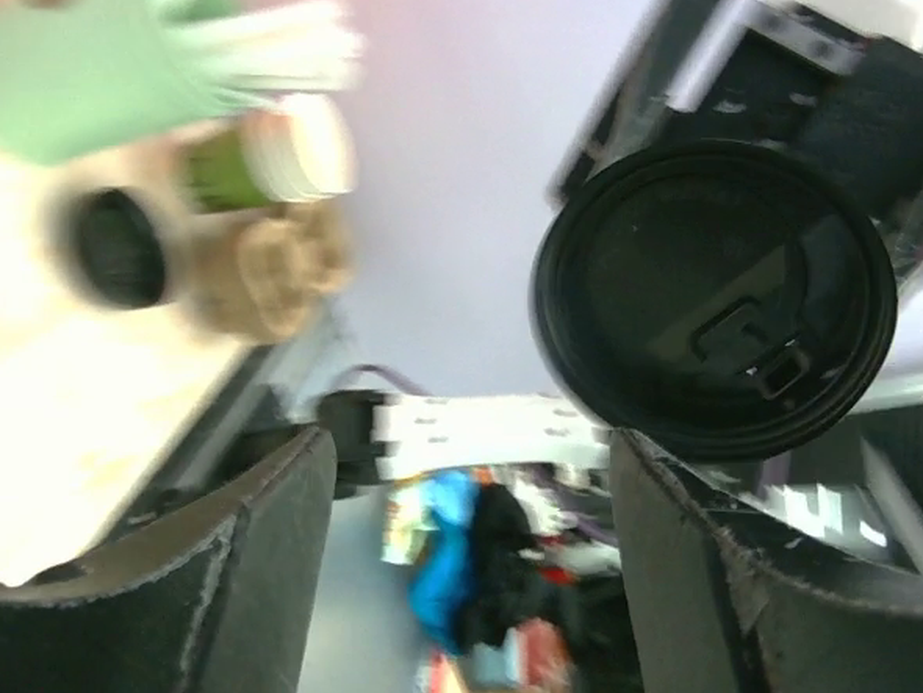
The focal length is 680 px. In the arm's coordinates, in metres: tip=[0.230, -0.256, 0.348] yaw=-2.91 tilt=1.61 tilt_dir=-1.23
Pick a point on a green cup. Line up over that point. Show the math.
Green cup: at (77, 78)
Going straight down, the gripper lands: left of the picture
Gap right in the picture ≈ -0.040 m (measured parallel to the ground, though from here the point appears right of the landing spot)
Gap up in the picture ≈ 0.323 m
Picture right, in the arm's axes = (cos(yaw), sin(yaw)) = (cos(-2.91), sin(-2.91)) = (-0.973, -0.230)
Picture up, in the arm's axes = (-sin(yaw), cos(yaw)) = (0.230, -0.973)
Move = gap right * picture right + gap up * picture up = -0.040 * (-0.973, -0.230) + 0.323 * (0.230, -0.973) = (0.113, -0.305) m
Goal = tip + move = (0.230, -0.256) + (0.113, -0.305) = (0.343, -0.561) m
Distance to move = sqrt(0.113^2 + (-0.305)^2) = 0.325 m
Lined up before moving (within 0.02 m)? 0.325 >= 0.02, so no
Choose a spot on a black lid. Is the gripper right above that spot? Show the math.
Black lid: at (717, 302)
Going straight down, the gripper lands: left of the picture
Gap right in the picture ≈ 0.026 m
Gap up in the picture ≈ 0.047 m
Picture right, in the arm's axes = (cos(yaw), sin(yaw)) = (cos(-2.91), sin(-2.91)) = (-0.973, -0.230)
Picture up, in the arm's axes = (-sin(yaw), cos(yaw)) = (0.230, -0.973)
Move = gap right * picture right + gap up * picture up = 0.026 * (-0.973, -0.230) + 0.047 * (0.230, -0.973) = (-0.014, -0.052) m
Goal = tip + move = (0.230, -0.256) + (-0.014, -0.052) = (0.216, -0.308) m
Distance to move = sqrt((-0.014)^2 + (-0.052)^2) = 0.054 m
Lined up (within 0.02 m)? 0.054 >= 0.02, so no
